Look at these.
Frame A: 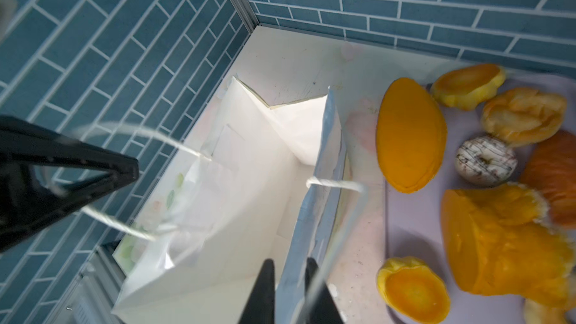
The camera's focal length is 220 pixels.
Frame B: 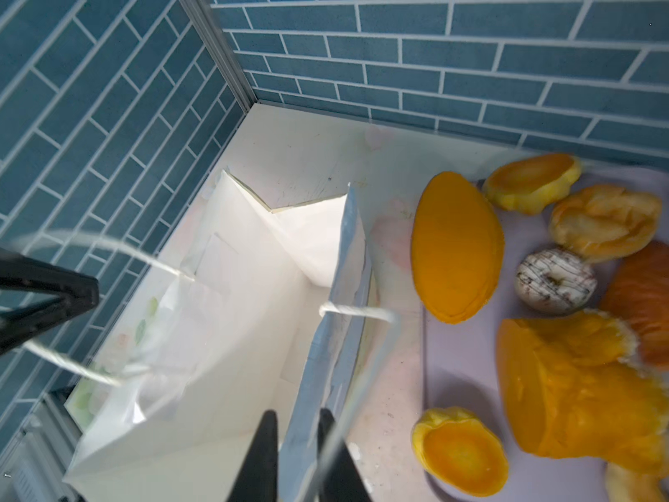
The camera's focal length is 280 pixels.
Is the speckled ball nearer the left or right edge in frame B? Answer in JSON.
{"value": "right"}
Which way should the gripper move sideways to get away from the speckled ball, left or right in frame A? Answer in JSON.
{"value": "left"}
